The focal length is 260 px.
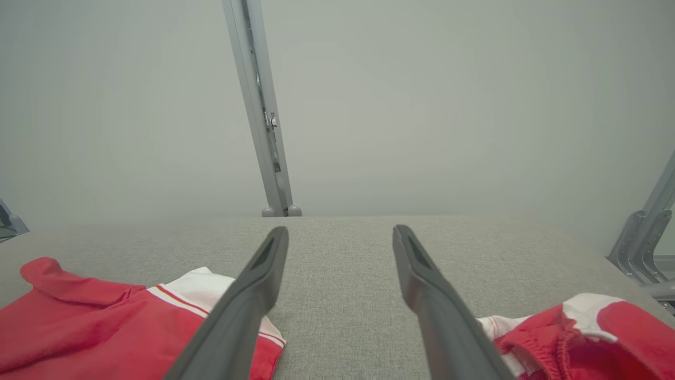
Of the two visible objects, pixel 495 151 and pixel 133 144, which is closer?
pixel 495 151

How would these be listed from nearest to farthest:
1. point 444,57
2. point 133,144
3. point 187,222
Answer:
point 187,222, point 444,57, point 133,144

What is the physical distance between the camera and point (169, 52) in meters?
0.58

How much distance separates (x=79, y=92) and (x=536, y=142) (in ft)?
3.74

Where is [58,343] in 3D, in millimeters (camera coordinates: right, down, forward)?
(-240, 115, 213)

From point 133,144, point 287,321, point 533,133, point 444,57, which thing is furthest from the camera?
point 133,144

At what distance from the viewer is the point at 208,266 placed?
340mm

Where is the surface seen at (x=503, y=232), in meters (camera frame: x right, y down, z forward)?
(0.254, 0.032, 0.387)

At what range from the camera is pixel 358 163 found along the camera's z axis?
680 millimetres

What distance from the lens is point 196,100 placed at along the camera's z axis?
24.73 inches

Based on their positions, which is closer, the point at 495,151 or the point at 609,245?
the point at 495,151

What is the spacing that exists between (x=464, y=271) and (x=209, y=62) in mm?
662

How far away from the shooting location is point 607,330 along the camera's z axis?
18.2cm

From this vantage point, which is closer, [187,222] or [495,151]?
[187,222]

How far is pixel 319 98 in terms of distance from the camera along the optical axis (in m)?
0.61

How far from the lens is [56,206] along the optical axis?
830 mm

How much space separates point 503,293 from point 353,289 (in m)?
0.16

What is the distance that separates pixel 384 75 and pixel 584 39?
0.41 meters

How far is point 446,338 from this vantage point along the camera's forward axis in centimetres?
6.3

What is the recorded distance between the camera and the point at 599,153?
0.59 meters

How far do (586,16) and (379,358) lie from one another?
725 millimetres

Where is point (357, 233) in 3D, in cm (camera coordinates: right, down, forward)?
(3.4, 3.4, 40.3)

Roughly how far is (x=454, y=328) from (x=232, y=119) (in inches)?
27.47
